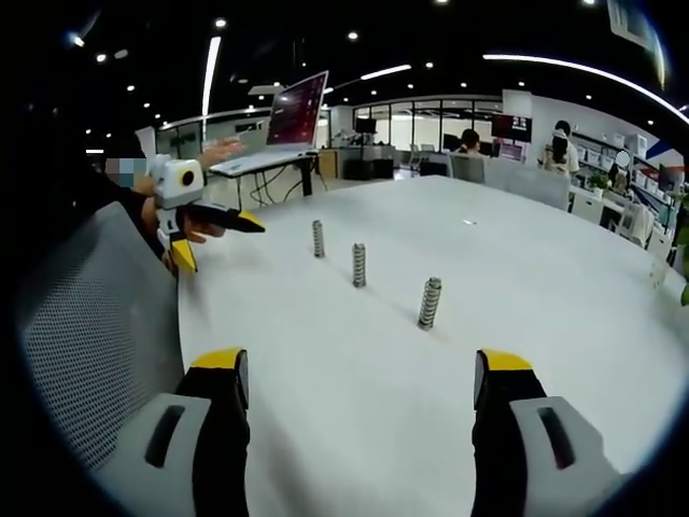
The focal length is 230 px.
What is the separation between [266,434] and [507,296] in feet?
0.99

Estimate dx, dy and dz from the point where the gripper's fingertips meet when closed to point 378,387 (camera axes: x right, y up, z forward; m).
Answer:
(0.016, -0.045, 0.034)

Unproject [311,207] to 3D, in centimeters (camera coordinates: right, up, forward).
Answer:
(-11.7, 13.0, 62.2)

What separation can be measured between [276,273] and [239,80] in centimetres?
551.2

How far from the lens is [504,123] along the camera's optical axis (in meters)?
2.55

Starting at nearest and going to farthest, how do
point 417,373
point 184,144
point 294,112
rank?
point 417,373 → point 294,112 → point 184,144

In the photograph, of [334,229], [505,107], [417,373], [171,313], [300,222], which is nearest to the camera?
[417,373]

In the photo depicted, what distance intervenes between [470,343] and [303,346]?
0.16 m

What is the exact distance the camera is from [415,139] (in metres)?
5.16

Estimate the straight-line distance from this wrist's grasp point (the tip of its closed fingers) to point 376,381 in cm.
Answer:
5.9

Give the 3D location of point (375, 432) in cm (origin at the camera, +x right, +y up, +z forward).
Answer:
(1.5, -12.6, 12.4)

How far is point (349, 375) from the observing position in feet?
0.56

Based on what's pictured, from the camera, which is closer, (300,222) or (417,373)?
(417,373)

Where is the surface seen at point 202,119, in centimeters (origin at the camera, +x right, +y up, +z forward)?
(-388.2, 347.2, 414.7)

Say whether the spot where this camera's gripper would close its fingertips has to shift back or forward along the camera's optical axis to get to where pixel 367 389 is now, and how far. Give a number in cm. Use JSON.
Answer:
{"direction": "forward", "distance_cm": 3.2}

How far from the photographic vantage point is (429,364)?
17.4 centimetres

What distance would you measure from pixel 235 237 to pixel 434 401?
0.47 m

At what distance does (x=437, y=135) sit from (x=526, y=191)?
16.121 feet

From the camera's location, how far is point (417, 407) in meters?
0.14

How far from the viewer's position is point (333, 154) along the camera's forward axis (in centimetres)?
483.5

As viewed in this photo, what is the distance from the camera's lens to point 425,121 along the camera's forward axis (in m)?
4.86

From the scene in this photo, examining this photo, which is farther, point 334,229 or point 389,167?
point 389,167

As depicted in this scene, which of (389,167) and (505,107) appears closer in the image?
(505,107)

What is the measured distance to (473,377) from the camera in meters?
0.15

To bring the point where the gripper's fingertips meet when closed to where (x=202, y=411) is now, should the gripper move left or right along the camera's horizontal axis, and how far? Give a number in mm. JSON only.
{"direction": "left", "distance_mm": 47}

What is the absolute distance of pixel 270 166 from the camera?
513 mm

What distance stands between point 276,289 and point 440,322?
0.20 metres
